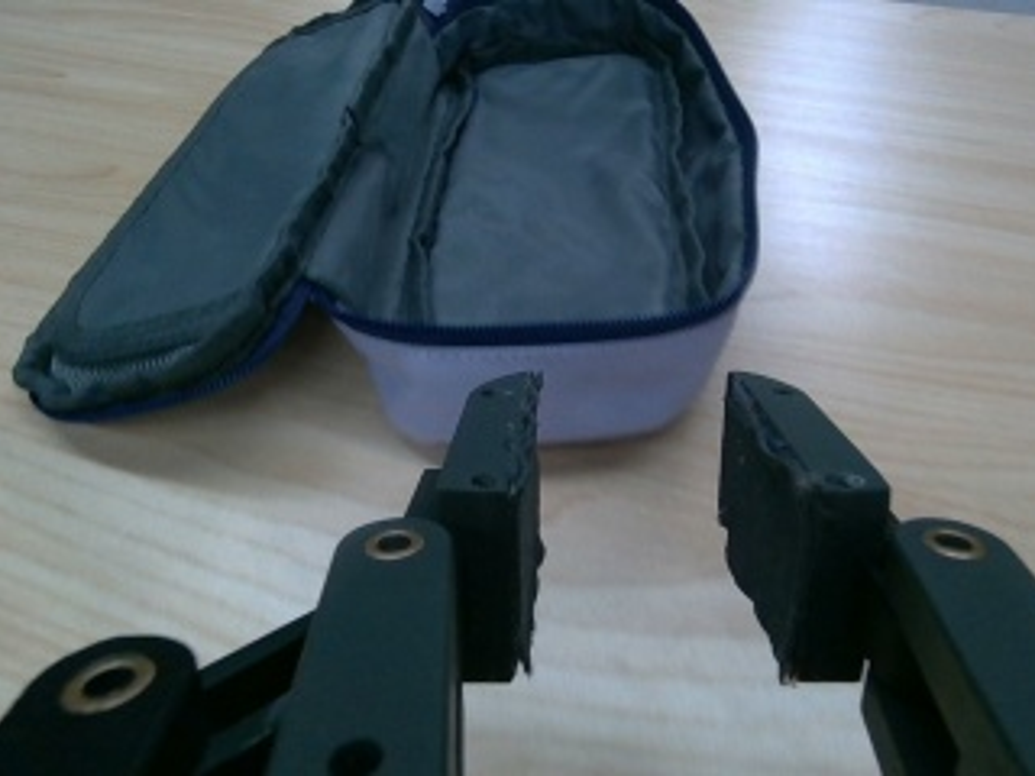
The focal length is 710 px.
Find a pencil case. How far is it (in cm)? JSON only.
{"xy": [538, 211], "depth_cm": 26.5}
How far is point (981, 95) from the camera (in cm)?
32.2
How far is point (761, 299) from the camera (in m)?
0.24
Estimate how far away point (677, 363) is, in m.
0.18
